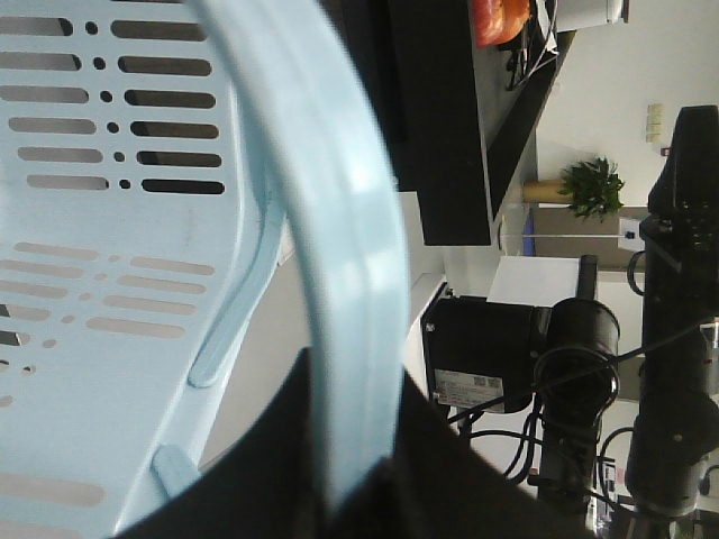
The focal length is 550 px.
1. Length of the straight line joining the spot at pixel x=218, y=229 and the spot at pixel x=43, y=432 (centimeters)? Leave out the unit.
12.6
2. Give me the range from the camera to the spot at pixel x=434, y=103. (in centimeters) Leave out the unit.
72.3
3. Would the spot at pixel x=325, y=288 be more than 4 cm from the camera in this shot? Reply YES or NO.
YES
